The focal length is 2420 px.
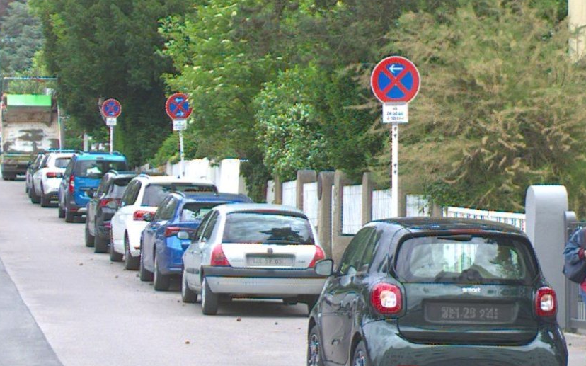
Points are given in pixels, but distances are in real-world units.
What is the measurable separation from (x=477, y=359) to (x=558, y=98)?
15.1 m

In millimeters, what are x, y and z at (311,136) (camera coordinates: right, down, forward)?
(385, -959, 50085)

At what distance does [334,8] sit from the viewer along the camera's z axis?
43473 millimetres

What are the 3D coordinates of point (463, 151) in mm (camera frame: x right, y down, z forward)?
(2404, -432, 34091)

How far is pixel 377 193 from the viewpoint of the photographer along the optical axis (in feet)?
136

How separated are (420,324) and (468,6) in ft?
61.9

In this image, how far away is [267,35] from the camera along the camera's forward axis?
43761mm

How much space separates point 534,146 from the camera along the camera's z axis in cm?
3428

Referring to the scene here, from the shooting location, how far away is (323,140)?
49.6 metres

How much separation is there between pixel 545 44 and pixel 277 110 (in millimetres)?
16535

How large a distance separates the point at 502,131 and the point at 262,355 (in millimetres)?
10428

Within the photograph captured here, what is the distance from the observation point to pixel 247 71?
52.0m

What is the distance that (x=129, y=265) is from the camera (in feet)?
143

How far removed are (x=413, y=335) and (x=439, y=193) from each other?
1696cm

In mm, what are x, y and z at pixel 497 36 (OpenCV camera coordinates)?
(2935, -2093, 34871)

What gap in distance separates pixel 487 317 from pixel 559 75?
16.0m

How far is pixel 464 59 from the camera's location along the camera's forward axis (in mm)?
34951

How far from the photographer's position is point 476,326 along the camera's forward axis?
61.2ft
